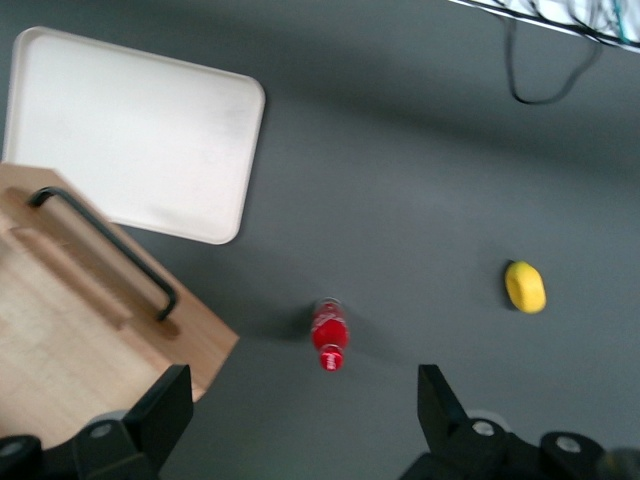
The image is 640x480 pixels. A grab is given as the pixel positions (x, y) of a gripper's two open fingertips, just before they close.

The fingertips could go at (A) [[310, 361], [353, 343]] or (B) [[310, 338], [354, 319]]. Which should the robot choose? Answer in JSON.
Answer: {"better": "A", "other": "slips"}

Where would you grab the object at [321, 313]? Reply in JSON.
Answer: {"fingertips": [[305, 346], [356, 345]]}

